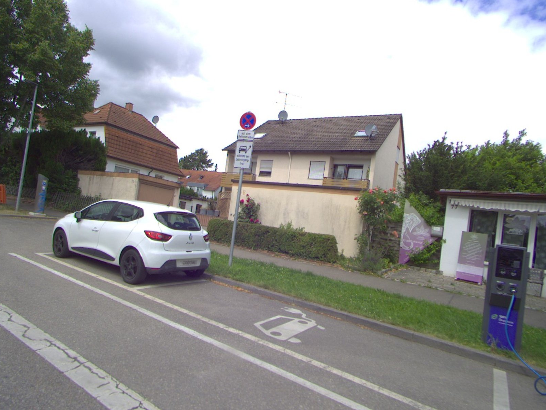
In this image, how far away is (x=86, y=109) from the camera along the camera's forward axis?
19997 mm

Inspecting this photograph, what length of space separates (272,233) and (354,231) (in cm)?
283

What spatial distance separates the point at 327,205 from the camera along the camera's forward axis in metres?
12.3

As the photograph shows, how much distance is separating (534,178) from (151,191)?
20.4 meters

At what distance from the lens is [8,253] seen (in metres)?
6.94

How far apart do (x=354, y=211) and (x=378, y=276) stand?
9.41ft

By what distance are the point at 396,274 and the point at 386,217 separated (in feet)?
9.81

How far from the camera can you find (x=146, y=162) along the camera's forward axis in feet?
99.2

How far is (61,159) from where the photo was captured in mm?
19820

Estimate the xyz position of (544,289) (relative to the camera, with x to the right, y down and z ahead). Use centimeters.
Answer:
(760, 229, 969)

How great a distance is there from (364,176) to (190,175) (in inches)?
2188

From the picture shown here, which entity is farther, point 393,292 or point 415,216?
point 415,216

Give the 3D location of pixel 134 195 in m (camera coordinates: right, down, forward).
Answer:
(-7.41, -0.49, 17.77)

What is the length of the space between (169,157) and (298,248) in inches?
1009

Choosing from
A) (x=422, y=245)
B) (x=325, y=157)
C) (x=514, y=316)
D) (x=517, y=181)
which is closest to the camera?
(x=514, y=316)

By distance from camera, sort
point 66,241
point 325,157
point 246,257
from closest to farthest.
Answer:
point 66,241
point 246,257
point 325,157

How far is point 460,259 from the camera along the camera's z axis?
1055cm

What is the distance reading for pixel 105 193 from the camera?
62.4ft

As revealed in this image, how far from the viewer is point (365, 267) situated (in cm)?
981

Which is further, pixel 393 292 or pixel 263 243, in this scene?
pixel 263 243

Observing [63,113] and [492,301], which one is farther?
[63,113]

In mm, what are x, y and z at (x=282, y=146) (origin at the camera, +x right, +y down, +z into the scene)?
(681, -4345, 26055)

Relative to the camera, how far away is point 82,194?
2018 cm
